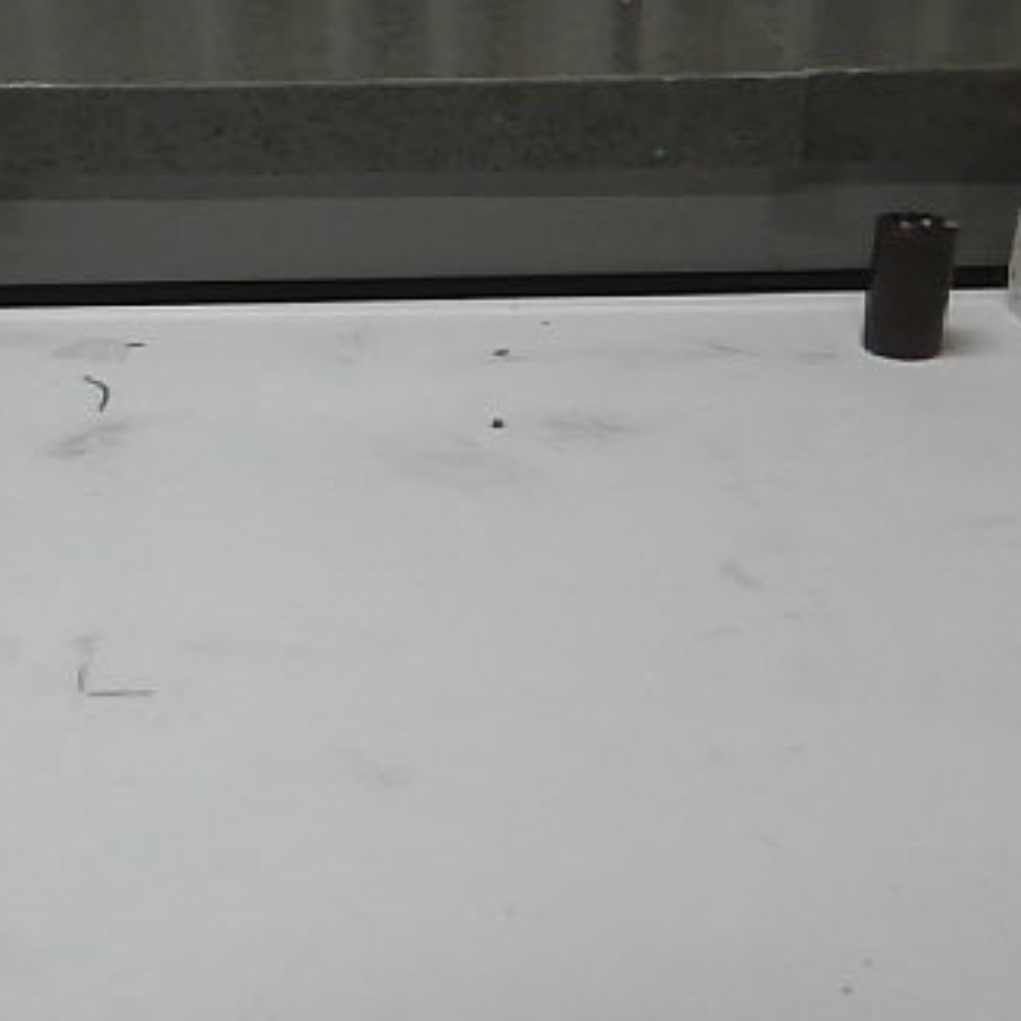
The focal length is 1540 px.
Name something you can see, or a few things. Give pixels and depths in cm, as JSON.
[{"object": "dark brown cylindrical coupling", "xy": [913, 257], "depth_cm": 57.5}]
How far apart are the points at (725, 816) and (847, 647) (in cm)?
8.3
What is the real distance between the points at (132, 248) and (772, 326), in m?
0.271
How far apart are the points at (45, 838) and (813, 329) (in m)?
0.391
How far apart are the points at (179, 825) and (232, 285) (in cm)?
34.8
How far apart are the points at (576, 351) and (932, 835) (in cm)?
29.3
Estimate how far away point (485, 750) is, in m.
0.381
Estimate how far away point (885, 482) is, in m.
0.505
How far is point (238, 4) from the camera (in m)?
1.252
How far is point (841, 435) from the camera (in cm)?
53.5
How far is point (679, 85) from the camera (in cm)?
61.7
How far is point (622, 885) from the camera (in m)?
0.337
